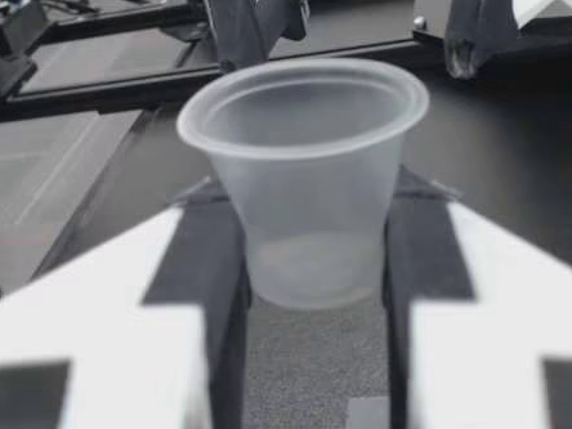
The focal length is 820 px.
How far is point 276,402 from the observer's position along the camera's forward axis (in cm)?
36.2

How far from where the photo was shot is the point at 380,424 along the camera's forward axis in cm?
33.8

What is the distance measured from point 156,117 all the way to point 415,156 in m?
0.240

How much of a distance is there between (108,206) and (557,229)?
0.295 meters

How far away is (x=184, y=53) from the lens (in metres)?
0.774

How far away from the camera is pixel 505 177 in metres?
0.475

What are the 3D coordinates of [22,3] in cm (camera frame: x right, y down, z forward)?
(-26.2, -21.0, 81.7)

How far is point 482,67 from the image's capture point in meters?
0.599

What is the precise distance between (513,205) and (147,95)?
0.351 meters

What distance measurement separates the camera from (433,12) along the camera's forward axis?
610 millimetres

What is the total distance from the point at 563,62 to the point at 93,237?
344 millimetres

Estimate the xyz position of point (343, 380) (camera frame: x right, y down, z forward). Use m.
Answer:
(0.025, 0.074, 0.364)

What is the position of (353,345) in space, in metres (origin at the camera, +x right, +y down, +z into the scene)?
(0.031, 0.061, 0.383)

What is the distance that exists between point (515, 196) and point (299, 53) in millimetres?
285

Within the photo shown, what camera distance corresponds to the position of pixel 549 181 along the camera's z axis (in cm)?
46.0

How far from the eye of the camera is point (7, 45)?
0.771m

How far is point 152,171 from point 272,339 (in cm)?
22.4

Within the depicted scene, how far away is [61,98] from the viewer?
708 mm
